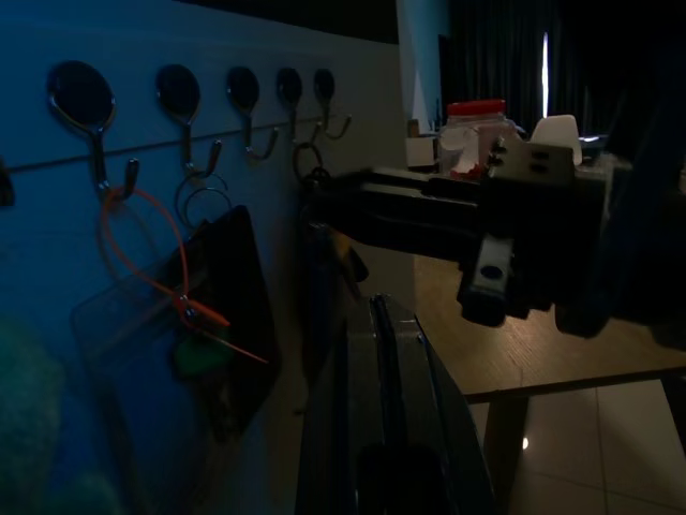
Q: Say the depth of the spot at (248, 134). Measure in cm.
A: I'd say 19.3 centimetres.
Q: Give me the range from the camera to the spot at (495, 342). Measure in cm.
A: That's 50.8 centimetres.
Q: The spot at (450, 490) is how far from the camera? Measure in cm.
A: Roughly 6.1 centimetres.
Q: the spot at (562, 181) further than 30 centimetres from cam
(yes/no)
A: no
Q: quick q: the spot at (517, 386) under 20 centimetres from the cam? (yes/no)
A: no
